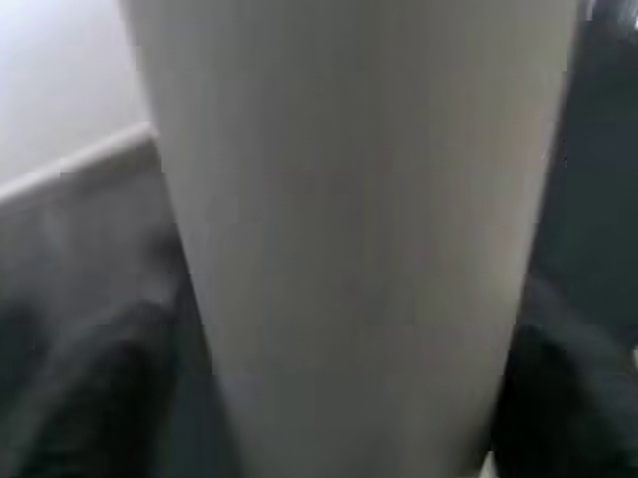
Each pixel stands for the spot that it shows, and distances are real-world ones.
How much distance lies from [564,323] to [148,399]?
0.05 metres

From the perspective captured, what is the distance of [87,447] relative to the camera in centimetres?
6.5

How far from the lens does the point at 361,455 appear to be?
0.07 m

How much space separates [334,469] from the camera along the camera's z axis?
0.07m

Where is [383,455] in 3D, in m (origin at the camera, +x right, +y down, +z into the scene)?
(0.007, 0.024, 0.072)

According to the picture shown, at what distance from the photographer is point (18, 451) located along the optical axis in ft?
0.20

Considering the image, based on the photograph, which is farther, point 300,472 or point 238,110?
point 300,472

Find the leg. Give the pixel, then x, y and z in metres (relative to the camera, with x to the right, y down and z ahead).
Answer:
(342, 185), at (0.002, -0.004, 0.054)

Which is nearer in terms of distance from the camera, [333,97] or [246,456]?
[333,97]

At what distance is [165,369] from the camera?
0.278 feet

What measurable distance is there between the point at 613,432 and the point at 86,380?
0.06 m

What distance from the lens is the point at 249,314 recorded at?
0.06 m

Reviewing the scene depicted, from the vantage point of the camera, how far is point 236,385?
2.81 inches

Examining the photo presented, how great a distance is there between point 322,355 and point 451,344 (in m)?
0.01

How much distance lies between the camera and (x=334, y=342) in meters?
0.06

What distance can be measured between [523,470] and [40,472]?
5.2cm

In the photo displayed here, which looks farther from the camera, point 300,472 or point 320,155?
point 300,472

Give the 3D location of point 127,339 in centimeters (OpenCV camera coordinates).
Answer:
(-2.5, 1.3, 8.1)
